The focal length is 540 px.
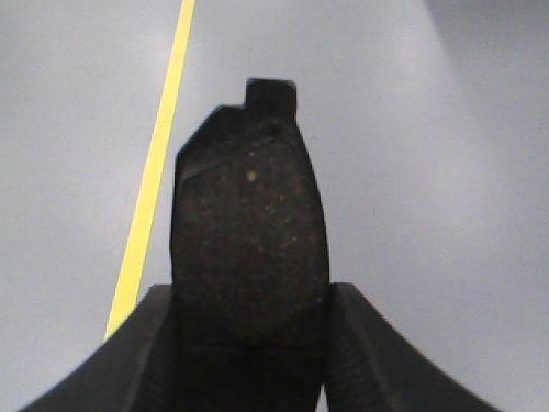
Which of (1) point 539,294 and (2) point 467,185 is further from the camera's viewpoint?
(2) point 467,185

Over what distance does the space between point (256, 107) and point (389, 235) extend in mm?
1324

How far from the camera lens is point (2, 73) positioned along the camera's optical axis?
2.008 m

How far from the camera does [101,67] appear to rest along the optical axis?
6.605 feet

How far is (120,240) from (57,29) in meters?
1.265

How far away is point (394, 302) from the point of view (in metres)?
1.267

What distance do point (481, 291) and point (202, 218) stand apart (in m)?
1.281

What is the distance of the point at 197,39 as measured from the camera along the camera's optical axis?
2.141 m

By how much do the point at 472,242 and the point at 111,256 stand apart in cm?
91.0

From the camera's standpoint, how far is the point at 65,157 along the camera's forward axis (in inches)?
65.16

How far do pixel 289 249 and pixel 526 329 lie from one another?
4.099 ft

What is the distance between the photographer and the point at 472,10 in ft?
7.313

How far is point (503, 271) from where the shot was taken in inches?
52.05

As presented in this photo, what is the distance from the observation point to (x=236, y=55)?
204.4 centimetres

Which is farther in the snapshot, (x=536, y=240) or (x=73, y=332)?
(x=536, y=240)

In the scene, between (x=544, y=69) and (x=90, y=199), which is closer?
(x=90, y=199)

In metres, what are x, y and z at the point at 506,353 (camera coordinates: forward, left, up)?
(1.177, -0.486, -0.308)

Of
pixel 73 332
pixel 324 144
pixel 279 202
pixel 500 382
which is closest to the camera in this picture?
pixel 279 202

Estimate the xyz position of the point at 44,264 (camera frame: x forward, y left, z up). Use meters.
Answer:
(1.371, 0.584, -0.148)

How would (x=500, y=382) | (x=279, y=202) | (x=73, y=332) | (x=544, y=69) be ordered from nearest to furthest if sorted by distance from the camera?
(x=279, y=202) → (x=500, y=382) → (x=73, y=332) → (x=544, y=69)

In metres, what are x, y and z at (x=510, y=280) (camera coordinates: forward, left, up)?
(1.304, -0.548, -0.174)

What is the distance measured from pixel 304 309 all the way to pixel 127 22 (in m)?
2.360

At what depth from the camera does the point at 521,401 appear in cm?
110.7
